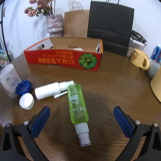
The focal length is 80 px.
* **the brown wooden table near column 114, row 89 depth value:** 19.8 cm
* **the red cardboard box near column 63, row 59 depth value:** 24.3 cm
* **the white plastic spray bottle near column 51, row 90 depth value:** 15.8 cm
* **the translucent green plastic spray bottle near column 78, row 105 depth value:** 12.8 cm
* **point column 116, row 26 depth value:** 29.9 cm
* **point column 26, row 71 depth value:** 24.9 cm
